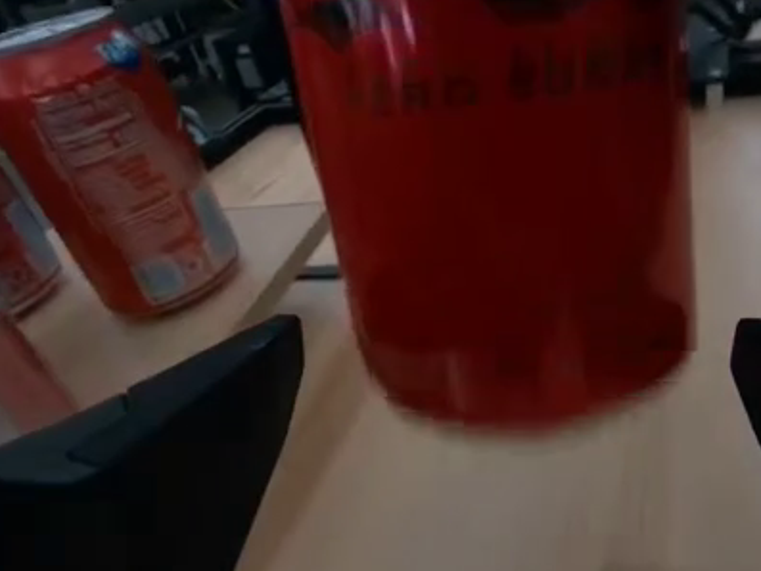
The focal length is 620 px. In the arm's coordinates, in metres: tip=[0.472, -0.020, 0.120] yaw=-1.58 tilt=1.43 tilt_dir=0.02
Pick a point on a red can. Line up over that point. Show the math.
Red can: at (69, 91)
Going straight down, the gripper lands: below the picture
Error right in the picture: about -0.149 m
Error up in the picture: about 0.131 m
Picture right, in the arm's axes = (cos(yaw), sin(yaw)) = (cos(-1.58), sin(-1.58)) = (-0.009, -1.000)
Picture up, in the arm's axes = (-sin(yaw), cos(yaw)) = (1.000, -0.009)
Move = error right * picture right + error up * picture up = -0.149 * (-0.009, -1.000) + 0.131 * (1.000, -0.009) = (0.132, 0.148) m
New position = tip + move = (0.472, -0.020) + (0.132, 0.148) = (0.604, 0.128) m
Distance to move = sqrt(0.132^2 + 0.148^2) = 0.198 m
Lined up before the move (within 0.02 m)? 0.198 >= 0.02, so no
